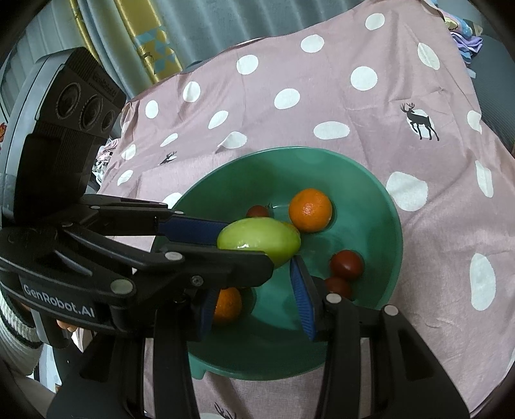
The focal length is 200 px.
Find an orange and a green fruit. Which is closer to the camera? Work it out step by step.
Orange: pixel (310, 210), depth ~ 18.6 cm
Green fruit: pixel (267, 234), depth ~ 10.8 cm
Comparison: 10.8 < 18.6
Closer to the camera: green fruit
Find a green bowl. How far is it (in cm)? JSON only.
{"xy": [267, 345], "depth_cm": 13.6}
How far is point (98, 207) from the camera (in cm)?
9.7
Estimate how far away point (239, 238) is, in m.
0.11
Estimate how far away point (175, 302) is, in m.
0.07
